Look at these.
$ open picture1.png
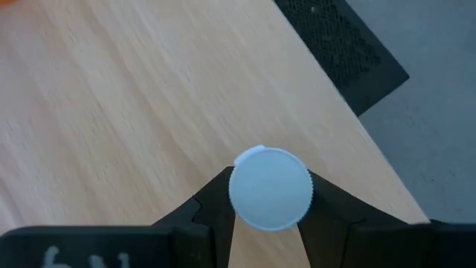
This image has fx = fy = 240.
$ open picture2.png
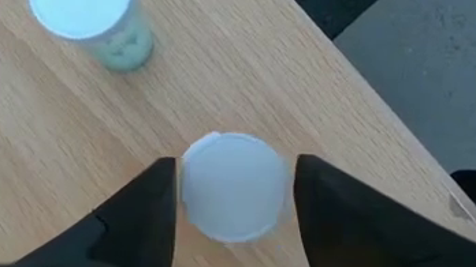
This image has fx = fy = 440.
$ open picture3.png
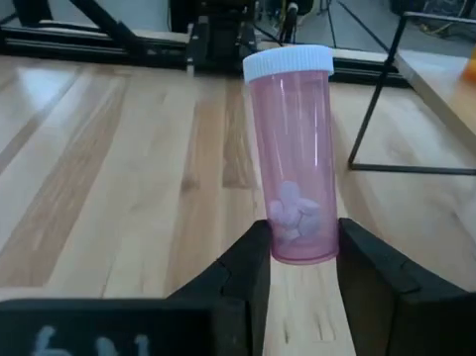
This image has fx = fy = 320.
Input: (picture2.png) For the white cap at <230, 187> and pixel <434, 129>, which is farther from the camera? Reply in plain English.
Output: Of the pair the white cap at <230, 187> and pixel <434, 129>, the one farther out is pixel <434, 129>.
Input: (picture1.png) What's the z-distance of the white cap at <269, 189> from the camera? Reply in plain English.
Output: The range from the camera to the white cap at <269, 189> is 0.076 metres.
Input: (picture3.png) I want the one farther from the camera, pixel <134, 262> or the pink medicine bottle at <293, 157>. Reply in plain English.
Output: Seen from the camera, of pixel <134, 262> and the pink medicine bottle at <293, 157> the further one is pixel <134, 262>.
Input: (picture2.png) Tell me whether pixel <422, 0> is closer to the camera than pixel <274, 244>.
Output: no
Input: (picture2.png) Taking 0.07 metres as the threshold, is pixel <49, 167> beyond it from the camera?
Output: yes
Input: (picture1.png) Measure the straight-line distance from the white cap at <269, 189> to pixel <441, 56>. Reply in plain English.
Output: The vector from the white cap at <269, 189> to pixel <441, 56> has a length of 1.410 metres.
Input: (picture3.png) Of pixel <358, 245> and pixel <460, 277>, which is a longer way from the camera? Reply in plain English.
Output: Of pixel <358, 245> and pixel <460, 277>, the one with the larger depth is pixel <460, 277>.
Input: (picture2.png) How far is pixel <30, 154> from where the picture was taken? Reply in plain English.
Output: The distance from the camera to pixel <30, 154> is 0.163 metres.
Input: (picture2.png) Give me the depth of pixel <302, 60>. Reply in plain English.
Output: The distance between the lens and pixel <302, 60> is 0.171 metres.
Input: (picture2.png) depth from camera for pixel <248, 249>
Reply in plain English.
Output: Pixel <248, 249> appears at a camera distance of 0.168 metres.
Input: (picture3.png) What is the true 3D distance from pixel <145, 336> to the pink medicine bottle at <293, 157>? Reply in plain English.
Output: In the real scene, pixel <145, 336> and the pink medicine bottle at <293, 157> are separated by 0.062 metres, point to point.
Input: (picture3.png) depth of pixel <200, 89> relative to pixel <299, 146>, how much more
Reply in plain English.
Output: Relative to the camera, pixel <200, 89> is deeper than pixel <299, 146> by 0.422 metres.
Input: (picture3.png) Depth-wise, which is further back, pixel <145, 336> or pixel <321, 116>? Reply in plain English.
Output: In terms of distance to the camera, between pixel <145, 336> and pixel <321, 116> the larger belongs to pixel <321, 116>.
